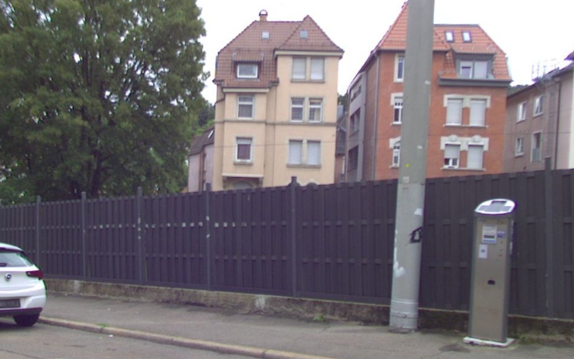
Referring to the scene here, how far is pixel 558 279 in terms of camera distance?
7820 millimetres

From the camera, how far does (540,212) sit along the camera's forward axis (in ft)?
26.4

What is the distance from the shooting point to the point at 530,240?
806cm

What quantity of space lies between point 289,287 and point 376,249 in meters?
1.65

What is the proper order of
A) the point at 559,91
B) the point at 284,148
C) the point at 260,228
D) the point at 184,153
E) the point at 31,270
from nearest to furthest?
the point at 31,270 < the point at 260,228 < the point at 184,153 < the point at 284,148 < the point at 559,91

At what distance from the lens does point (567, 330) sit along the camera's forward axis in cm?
766

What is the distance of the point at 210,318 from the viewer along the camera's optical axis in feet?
31.8

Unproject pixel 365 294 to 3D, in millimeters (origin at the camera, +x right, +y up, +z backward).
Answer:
(1158, -1680, -9186)

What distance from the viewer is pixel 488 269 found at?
305 inches

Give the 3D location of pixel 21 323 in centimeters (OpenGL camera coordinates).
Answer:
(-449, -237, -956)

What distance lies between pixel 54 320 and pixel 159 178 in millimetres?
13730

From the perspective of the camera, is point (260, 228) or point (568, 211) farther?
point (260, 228)

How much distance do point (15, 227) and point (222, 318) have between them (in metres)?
7.55

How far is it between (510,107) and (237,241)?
5016 cm

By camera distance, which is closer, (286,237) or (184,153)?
(286,237)

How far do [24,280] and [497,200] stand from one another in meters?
7.04

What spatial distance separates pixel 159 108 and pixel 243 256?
1238 centimetres

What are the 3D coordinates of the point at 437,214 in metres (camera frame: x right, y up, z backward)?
(2.06, -0.48, -8.68)

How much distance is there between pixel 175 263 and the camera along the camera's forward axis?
11367mm

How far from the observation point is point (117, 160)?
24.0 meters

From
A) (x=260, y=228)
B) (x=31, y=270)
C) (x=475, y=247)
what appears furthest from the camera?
(x=260, y=228)

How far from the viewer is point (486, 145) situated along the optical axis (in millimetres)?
45508

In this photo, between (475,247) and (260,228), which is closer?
(475,247)
